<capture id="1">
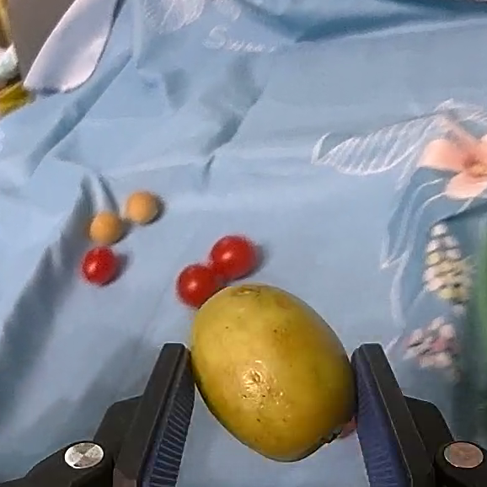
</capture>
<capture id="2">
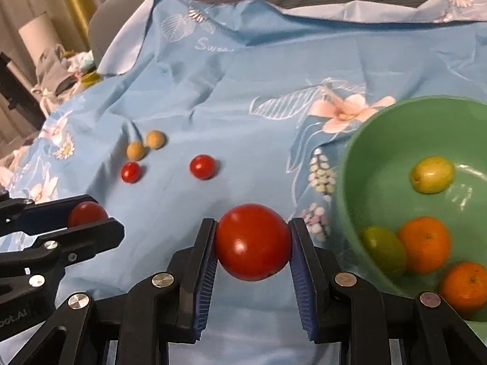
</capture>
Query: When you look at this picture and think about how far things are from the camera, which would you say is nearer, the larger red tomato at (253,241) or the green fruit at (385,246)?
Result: I'd say the larger red tomato.
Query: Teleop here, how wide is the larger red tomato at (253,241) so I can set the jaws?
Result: 29 mm wide.
